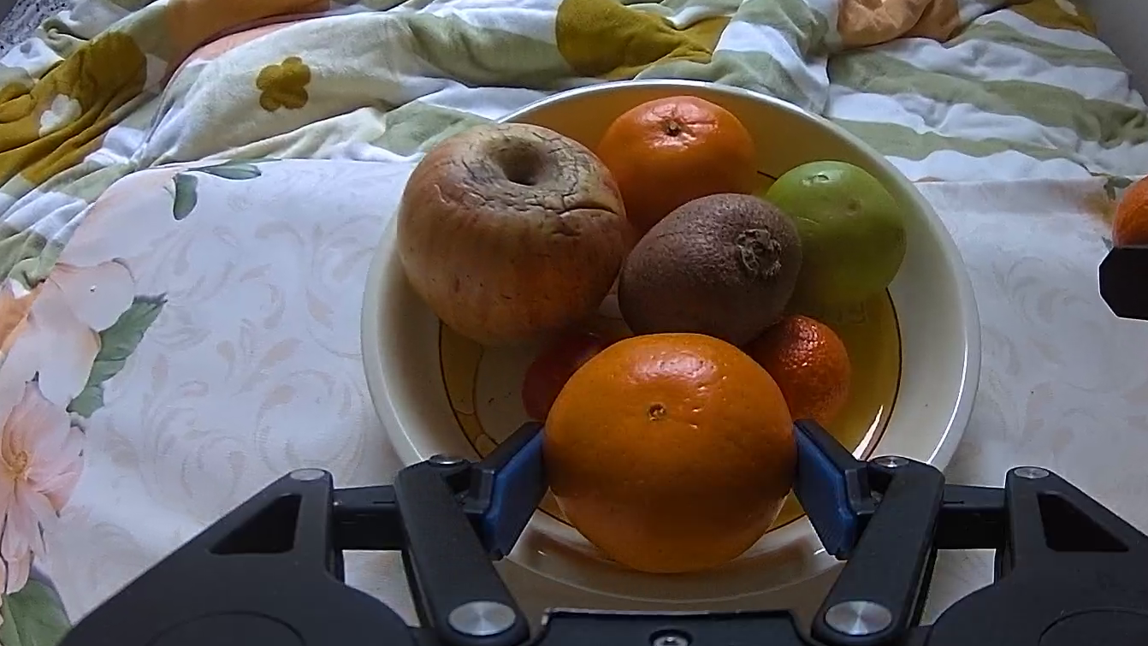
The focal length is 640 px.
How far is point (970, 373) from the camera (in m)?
0.177
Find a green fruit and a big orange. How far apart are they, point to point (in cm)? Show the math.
Green fruit: at (849, 222), depth ≈ 19.0 cm
Big orange: at (668, 447), depth ≈ 12.2 cm
Difference across the image ≈ 7.5 cm
Depth difference = 19.0 − 12.2 = 6.8 cm
Straight-line distance = √(difference across the image² + depth difference²) = √(7.5² + 6.8²) = 10.1 cm
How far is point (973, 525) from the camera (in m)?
0.089
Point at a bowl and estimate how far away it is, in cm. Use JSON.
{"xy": [445, 393], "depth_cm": 18.9}
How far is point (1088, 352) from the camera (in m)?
0.223
